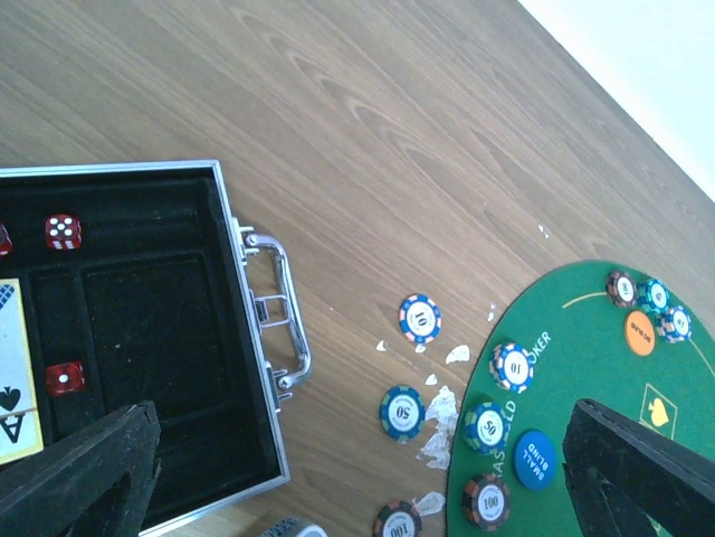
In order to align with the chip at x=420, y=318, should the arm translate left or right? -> Right.
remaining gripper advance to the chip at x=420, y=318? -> About 0.238 m.
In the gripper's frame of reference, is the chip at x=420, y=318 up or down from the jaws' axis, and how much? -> Down: 0.116 m.
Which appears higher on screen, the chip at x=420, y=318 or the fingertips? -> The chip at x=420, y=318.
